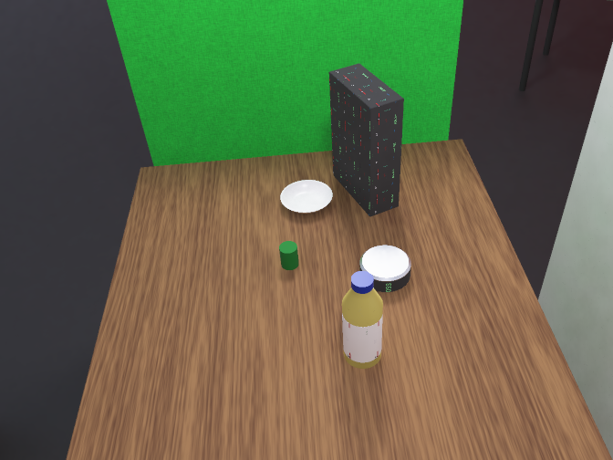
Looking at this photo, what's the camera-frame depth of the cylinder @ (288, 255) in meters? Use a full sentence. The depth of the cylinder @ (288, 255) is 1.017 metres.
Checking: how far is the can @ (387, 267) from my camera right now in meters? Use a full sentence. The depth of the can @ (387, 267) is 0.983 metres.
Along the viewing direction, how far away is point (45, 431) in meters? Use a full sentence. Point (45, 431) lies at roughly 1.512 metres from the camera.
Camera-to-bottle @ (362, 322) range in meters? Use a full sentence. Relative to the camera, the bottle @ (362, 322) sits at a depth of 0.811 metres.
